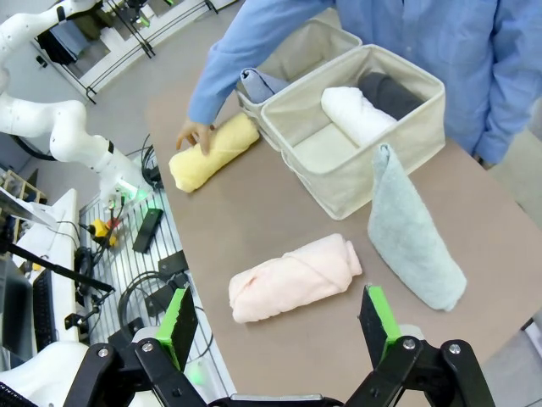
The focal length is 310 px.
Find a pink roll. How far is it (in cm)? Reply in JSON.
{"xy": [317, 271], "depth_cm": 44.4}
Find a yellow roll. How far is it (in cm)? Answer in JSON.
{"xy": [190, 167], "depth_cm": 67.2}
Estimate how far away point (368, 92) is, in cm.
56.9
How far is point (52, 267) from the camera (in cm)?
59.4
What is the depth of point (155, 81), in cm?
314.8
